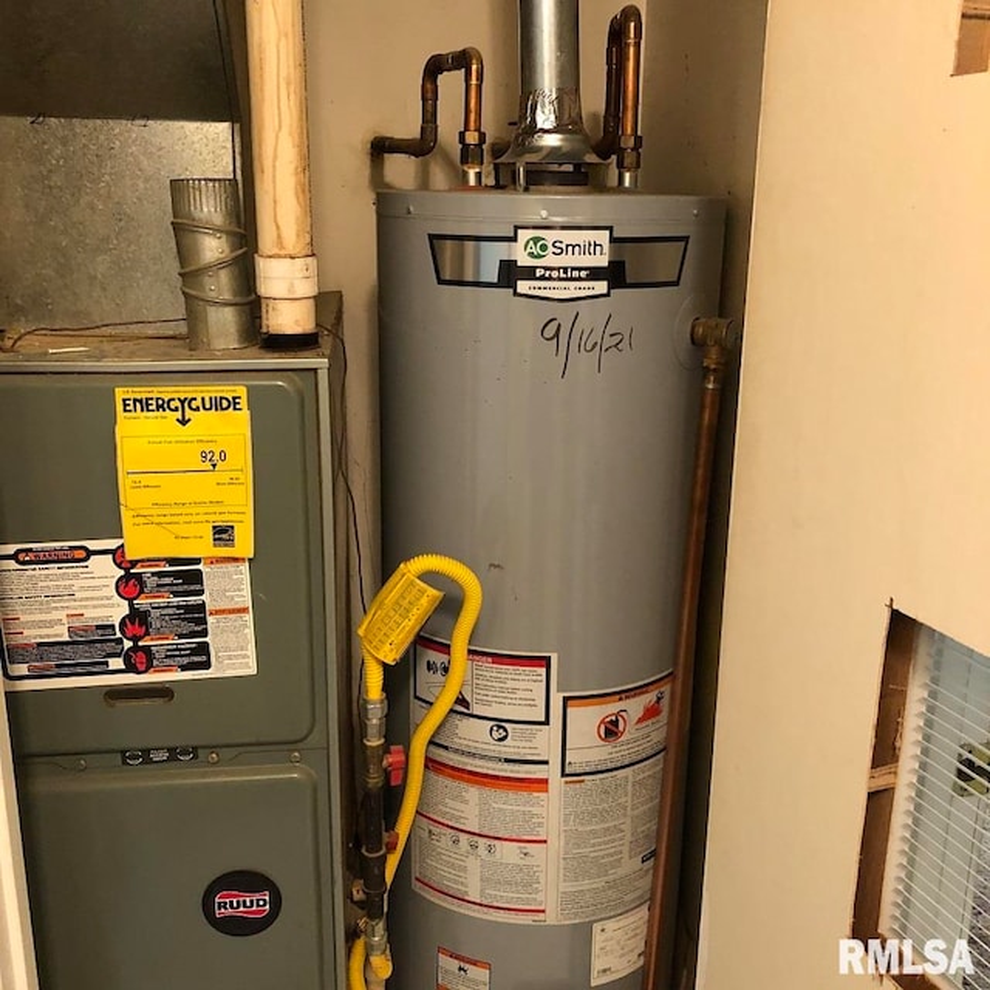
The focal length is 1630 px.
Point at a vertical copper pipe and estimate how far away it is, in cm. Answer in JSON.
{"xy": [622, 95], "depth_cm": 217.6}
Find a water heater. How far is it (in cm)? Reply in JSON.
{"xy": [551, 554], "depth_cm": 206.5}
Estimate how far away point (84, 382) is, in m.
1.84
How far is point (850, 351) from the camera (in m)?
1.61
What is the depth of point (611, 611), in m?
2.10
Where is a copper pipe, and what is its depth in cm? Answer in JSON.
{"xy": [611, 90], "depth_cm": 228.5}
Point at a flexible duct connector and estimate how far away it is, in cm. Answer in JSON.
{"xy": [373, 696], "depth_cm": 207.8}
